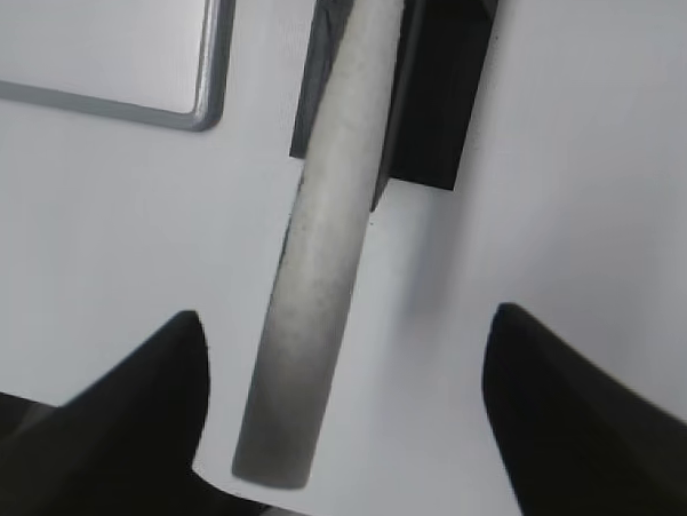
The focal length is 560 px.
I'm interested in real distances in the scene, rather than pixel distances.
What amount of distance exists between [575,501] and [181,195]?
233 millimetres

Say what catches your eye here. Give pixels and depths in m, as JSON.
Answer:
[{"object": "black stand", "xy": [442, 86], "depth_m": 0.243}, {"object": "knife handle", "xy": [324, 247], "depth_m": 0.122}]

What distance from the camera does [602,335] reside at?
0.867 feet

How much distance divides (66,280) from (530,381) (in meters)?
0.263

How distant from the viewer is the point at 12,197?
0.940ft

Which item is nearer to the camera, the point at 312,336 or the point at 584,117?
the point at 312,336

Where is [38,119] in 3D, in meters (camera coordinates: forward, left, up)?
(0.275, 0.148, 0.067)

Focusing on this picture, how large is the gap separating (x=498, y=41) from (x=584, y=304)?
12.6 cm

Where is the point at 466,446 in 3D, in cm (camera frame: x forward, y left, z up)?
(28.7, -6.2, -9.5)

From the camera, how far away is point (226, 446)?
305 millimetres

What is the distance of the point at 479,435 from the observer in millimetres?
285

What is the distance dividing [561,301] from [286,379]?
0.179 metres

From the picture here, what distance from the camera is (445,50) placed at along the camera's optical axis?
0.784 ft

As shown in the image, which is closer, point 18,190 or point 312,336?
point 312,336

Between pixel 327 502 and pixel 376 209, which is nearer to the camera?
pixel 376 209

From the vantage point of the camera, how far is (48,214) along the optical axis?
11.26 inches

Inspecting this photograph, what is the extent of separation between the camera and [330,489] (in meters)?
0.303

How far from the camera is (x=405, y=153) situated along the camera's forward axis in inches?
9.95
